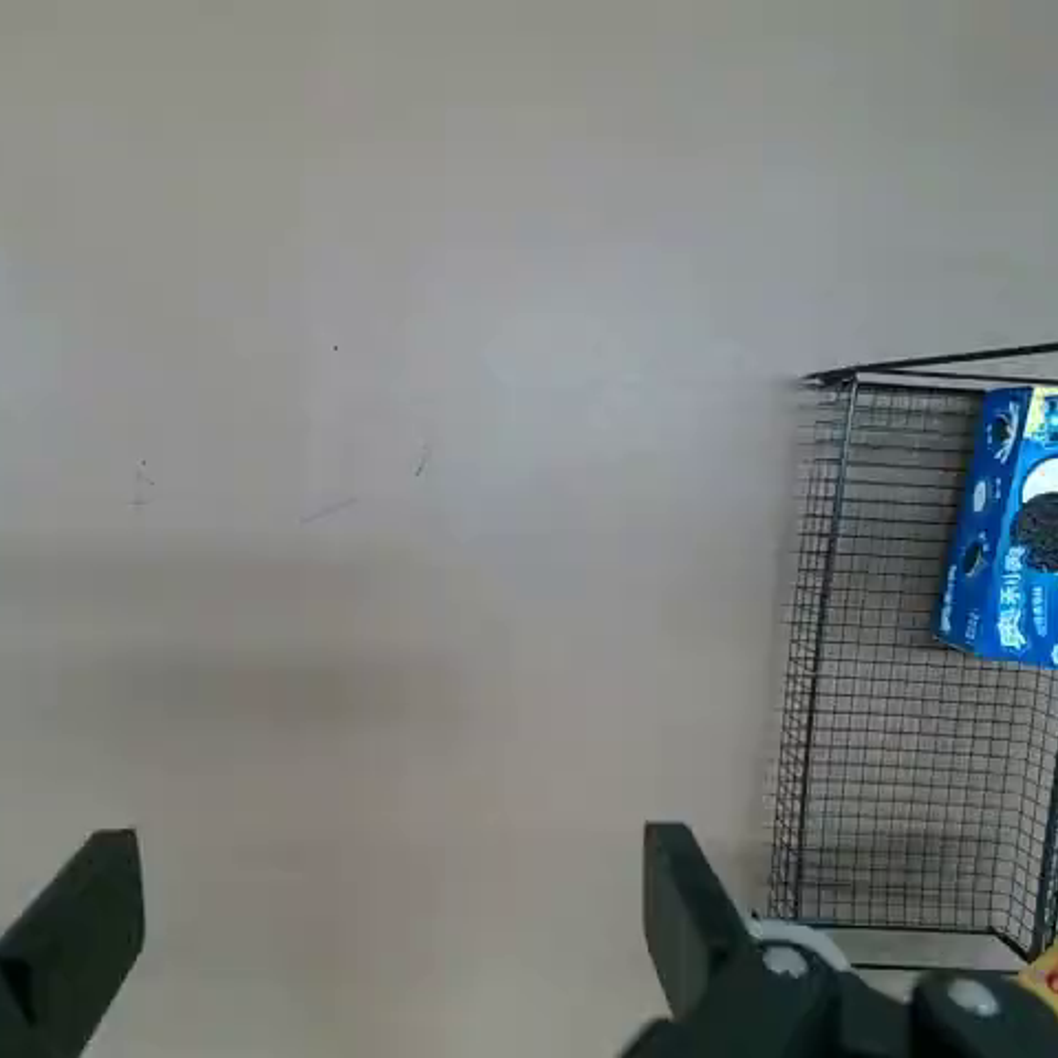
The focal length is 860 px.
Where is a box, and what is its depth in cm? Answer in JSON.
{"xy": [1015, 567], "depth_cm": 53.4}
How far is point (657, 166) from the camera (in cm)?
57.0
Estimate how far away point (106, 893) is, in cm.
12.5
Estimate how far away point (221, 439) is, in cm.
58.9
